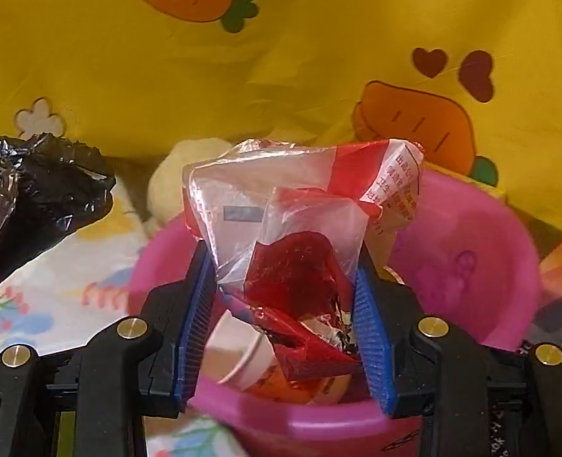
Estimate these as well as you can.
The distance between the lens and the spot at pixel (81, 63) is 42 cm.
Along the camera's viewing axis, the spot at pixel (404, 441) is 19 cm out.
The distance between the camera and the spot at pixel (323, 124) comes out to 56 cm.
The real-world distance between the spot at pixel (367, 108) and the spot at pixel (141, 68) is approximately 30 cm.
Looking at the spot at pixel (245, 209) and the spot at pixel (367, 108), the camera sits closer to the spot at pixel (245, 209).
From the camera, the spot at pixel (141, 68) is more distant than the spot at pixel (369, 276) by 37 cm.
